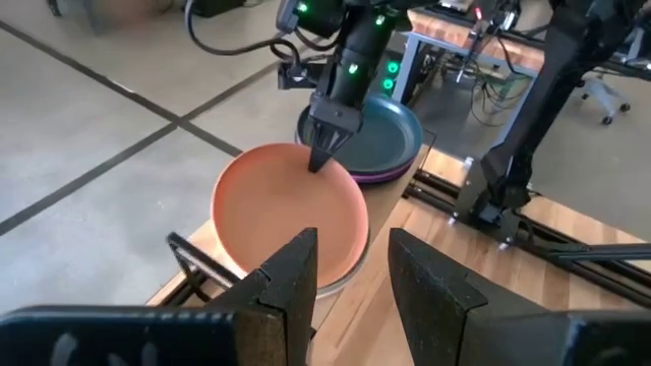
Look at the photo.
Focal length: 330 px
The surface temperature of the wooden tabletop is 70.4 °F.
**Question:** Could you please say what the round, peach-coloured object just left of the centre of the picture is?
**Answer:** Plate

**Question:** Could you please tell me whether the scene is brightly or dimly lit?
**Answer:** Brightly lit

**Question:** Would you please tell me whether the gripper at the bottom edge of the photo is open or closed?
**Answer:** It is open

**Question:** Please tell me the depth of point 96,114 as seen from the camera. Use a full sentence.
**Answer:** The distance between the camera and point 96,114 comes out to 208.9 cm.

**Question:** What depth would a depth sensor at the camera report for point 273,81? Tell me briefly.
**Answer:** The scene depth at point 273,81 is 261.0 cm.

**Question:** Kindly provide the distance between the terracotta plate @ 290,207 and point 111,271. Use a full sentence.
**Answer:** The Euclidean distance from the terracotta plate @ 290,207 to point 111,271 measures 133.6 cm.

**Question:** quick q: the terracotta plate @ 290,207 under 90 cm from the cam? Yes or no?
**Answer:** Yes

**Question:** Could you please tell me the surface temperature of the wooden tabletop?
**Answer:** The surface temperature of the wooden tabletop is 70.4 °F.

